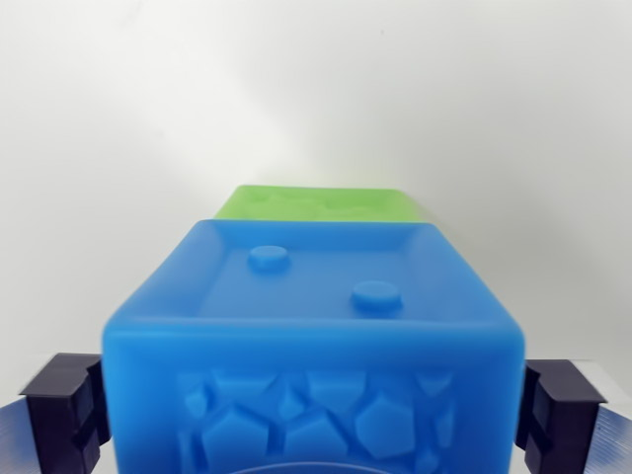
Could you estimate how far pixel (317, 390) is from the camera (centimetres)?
6.6
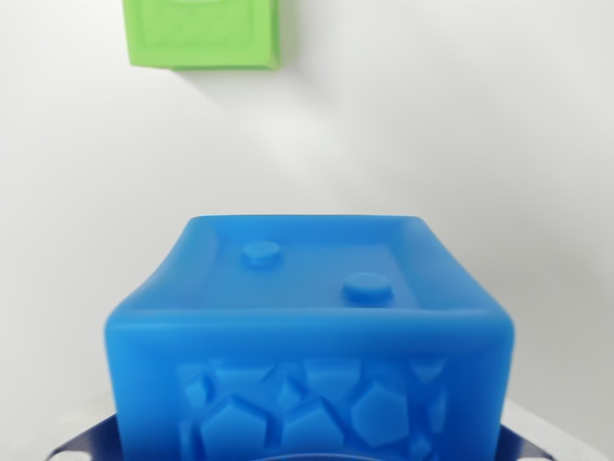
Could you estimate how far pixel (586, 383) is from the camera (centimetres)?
28.1
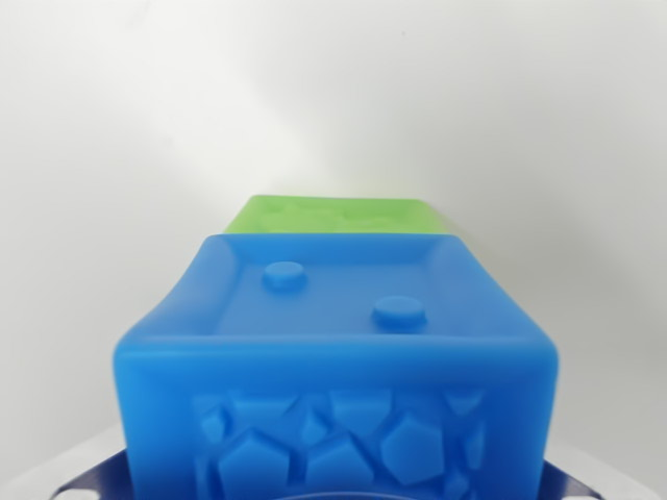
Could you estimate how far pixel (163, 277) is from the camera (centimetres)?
16.7
